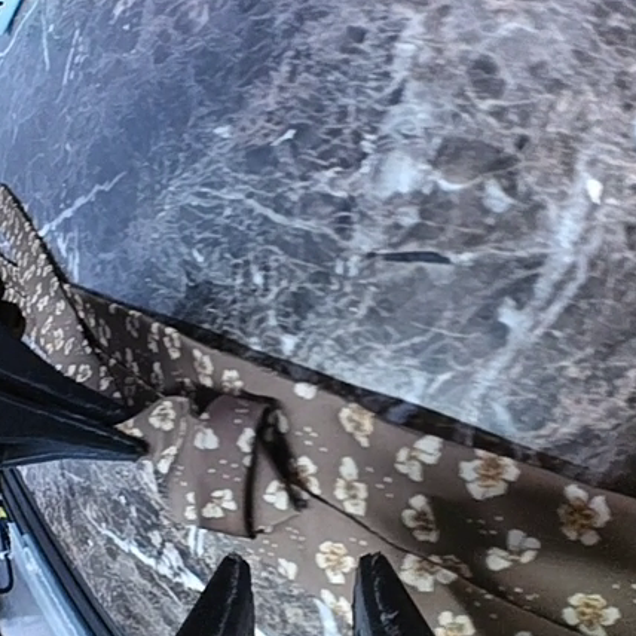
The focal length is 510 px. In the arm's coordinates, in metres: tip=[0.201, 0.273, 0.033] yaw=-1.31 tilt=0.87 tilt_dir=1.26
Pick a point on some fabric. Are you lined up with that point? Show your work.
Fabric: at (534, 571)
Where the gripper would land, going straight down: (372, 541)
Offset right in the picture ≈ 0.039 m
Offset up in the picture ≈ 0.004 m
Picture right, in the arm's axes = (cos(yaw), sin(yaw)) = (cos(-1.31), sin(-1.31)) = (0.258, -0.966)
Picture up, in the arm's axes = (-sin(yaw), cos(yaw)) = (0.966, 0.258)
Move = offset right · picture right + offset up · picture up = 0.039 · (0.258, -0.966) + 0.004 · (0.966, 0.258) = (0.014, -0.037) m
Goal = tip + move = (0.201, 0.273) + (0.014, -0.037) = (0.215, 0.236) m
Distance to move = √(0.014² + (-0.037)²) = 0.040 m
Lined up (within 0.02 m)? 0.040 ≥ 0.02, so no
